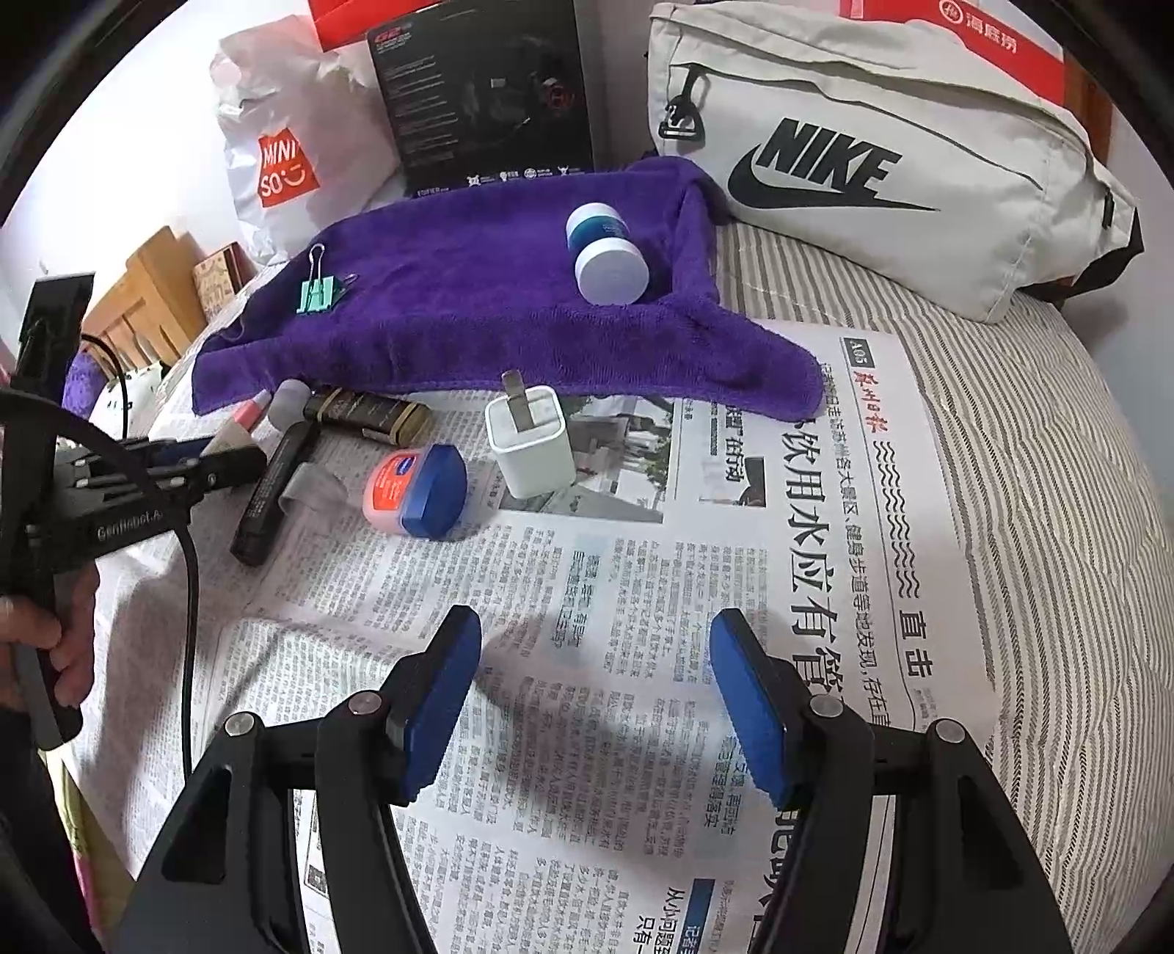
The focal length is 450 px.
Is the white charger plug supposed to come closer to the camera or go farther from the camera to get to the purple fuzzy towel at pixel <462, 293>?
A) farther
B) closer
A) farther

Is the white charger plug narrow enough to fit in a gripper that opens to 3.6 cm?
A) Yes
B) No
A) Yes

